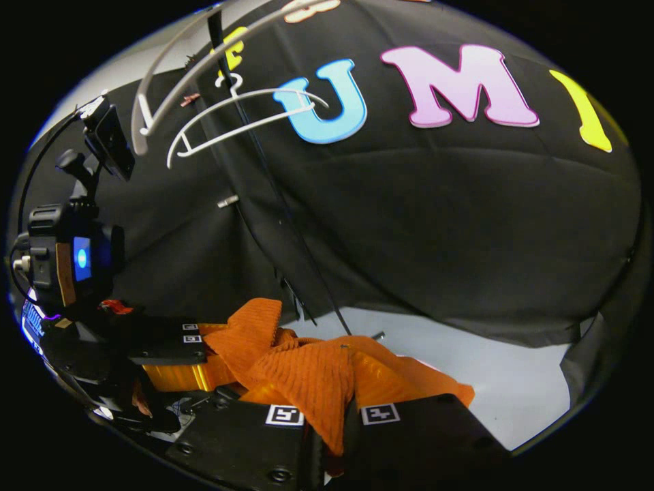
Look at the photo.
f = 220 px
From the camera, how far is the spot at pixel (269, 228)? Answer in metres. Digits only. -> 1.053
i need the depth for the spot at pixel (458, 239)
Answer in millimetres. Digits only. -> 565
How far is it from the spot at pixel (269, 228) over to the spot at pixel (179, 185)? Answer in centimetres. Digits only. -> 52.0
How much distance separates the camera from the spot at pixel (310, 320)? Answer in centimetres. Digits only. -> 124.1
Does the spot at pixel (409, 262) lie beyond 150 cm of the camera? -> No
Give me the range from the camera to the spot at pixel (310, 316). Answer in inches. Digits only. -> 48.6
